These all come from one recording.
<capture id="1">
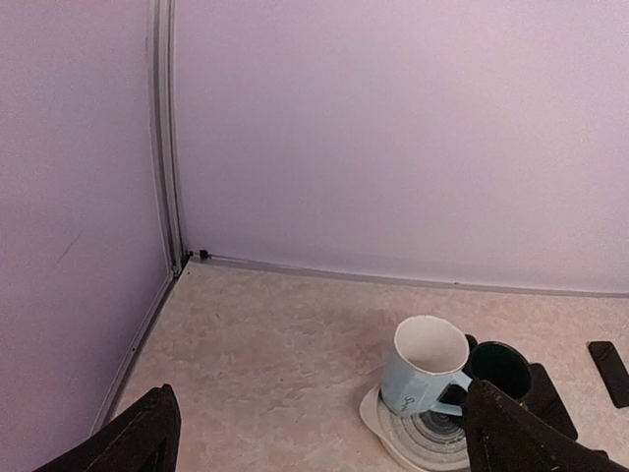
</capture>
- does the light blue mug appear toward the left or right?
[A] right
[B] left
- [A]
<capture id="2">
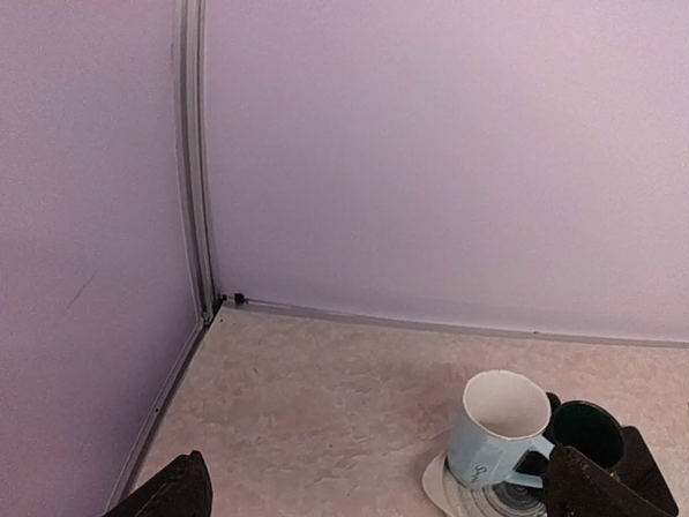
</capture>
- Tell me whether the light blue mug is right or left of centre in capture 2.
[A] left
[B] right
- [B]
